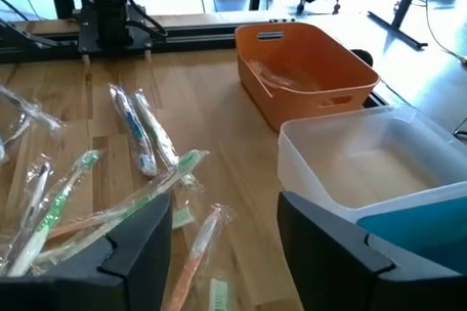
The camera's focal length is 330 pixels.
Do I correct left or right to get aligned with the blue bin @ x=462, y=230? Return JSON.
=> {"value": "right"}
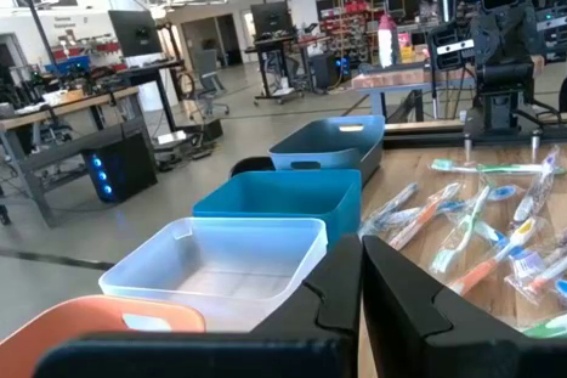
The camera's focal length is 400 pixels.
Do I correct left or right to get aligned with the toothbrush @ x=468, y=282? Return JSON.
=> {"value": "right"}
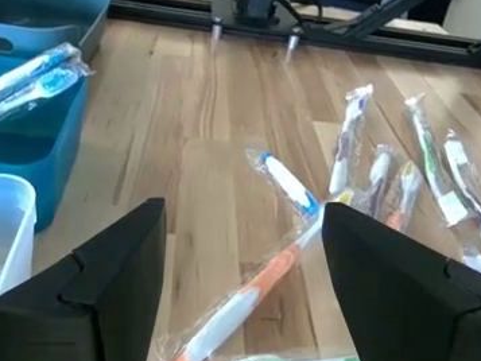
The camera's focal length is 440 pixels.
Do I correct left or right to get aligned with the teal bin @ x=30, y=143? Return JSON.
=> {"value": "left"}
